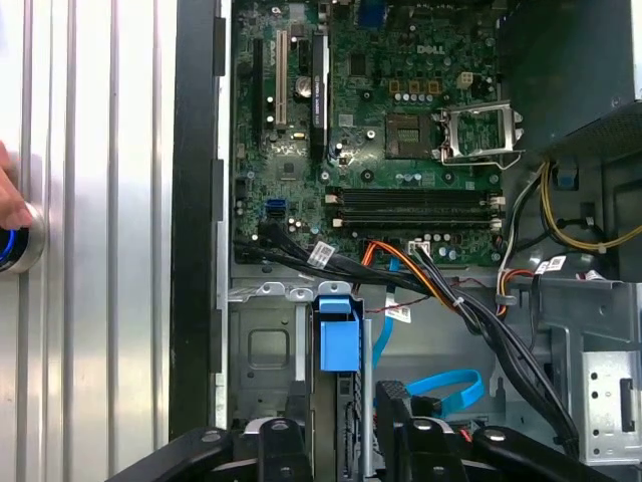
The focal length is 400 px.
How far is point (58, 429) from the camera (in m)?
0.35
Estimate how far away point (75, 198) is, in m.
0.37
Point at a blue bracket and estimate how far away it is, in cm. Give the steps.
Location: (339, 335)
Edge pixels: (339, 296), (339, 371)
Apparent span = 371 − 296 = 75 px
Real span ≈ 4.0 cm
Depth = focal length × real span / apparent span = 400 × 4.0 / 75 = 21.3 cm
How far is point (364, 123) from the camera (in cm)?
36.4
